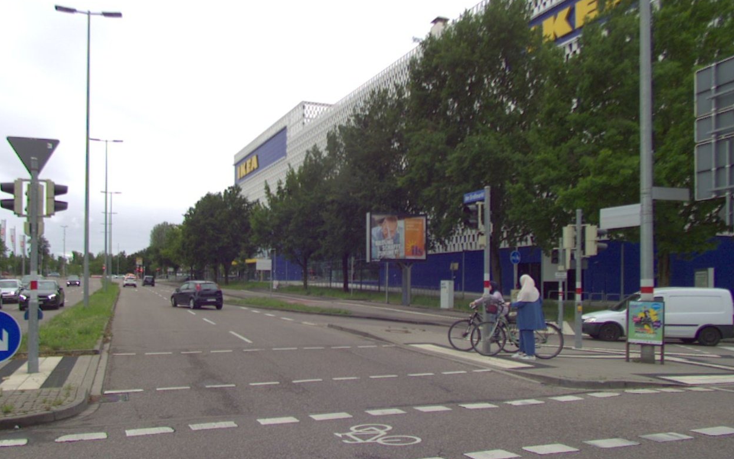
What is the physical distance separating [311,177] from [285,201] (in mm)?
3931

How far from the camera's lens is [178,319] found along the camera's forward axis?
2287cm

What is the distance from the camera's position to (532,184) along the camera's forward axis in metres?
31.6

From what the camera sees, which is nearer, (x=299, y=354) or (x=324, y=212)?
(x=299, y=354)

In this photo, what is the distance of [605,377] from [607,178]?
1816cm

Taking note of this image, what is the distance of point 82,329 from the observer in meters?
15.1

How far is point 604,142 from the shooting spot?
28242 millimetres

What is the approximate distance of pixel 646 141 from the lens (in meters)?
30.2

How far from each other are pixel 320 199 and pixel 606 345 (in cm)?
3921

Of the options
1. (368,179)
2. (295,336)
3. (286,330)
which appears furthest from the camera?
(368,179)

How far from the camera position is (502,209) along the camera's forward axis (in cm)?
3682

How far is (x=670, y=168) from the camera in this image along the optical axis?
25.2 m

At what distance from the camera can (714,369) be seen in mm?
12314

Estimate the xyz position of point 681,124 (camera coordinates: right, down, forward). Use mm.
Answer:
(14244, -4602, 29845)

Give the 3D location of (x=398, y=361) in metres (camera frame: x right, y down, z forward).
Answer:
(0.61, 2.56, 11.85)

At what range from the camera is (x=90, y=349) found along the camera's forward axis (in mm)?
11296

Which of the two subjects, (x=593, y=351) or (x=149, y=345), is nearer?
(x=149, y=345)

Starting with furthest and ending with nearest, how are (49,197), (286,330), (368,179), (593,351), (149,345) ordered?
(368,179) > (286,330) > (593,351) > (149,345) > (49,197)

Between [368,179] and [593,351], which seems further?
[368,179]

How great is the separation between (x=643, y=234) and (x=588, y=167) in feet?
12.6

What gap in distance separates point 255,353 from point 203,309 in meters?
17.0

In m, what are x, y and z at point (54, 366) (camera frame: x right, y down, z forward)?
(-5.59, 2.37, 9.79)

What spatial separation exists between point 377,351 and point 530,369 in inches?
149
